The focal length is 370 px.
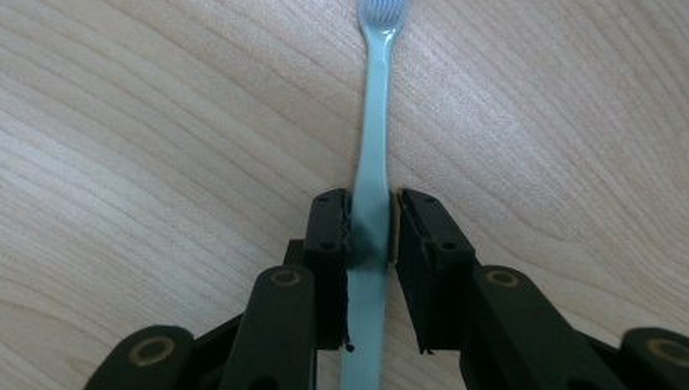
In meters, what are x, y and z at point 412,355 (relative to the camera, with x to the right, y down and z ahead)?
(0.022, 0.053, 0.120)

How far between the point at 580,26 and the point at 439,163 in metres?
0.051

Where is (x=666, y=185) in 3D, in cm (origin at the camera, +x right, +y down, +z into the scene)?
(9.5, -0.3, 10.7)

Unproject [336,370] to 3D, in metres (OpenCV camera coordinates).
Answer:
(-0.002, 0.049, 0.102)

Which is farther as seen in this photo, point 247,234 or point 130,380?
point 247,234

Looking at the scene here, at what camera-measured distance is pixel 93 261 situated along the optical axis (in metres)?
0.112

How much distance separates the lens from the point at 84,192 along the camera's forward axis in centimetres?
10.6

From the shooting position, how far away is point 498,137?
10.3 centimetres

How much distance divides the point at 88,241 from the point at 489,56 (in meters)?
0.128

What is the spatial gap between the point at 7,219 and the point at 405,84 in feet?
0.405

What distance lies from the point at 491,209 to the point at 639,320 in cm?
6.5

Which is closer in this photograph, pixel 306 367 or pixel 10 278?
pixel 306 367

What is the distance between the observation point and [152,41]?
96 millimetres

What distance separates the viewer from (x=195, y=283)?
0.114 m

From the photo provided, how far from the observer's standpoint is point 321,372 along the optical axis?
0.106 m

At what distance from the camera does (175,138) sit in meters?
0.102

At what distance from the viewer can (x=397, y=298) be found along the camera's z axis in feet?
0.315

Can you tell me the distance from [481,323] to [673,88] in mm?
91

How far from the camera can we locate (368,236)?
89 mm

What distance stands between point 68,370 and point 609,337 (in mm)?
182

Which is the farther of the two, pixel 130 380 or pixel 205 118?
pixel 205 118
